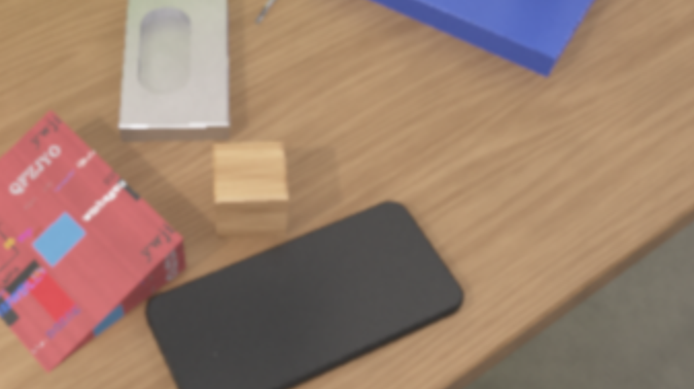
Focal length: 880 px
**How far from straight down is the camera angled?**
about 35°

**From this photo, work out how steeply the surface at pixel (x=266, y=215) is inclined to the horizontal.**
about 90°

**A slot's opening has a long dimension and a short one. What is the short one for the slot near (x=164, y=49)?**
about 3.0 centimetres

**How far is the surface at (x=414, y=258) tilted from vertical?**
about 90°

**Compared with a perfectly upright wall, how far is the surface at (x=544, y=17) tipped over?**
about 90°

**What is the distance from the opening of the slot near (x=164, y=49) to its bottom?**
about 0.8 centimetres

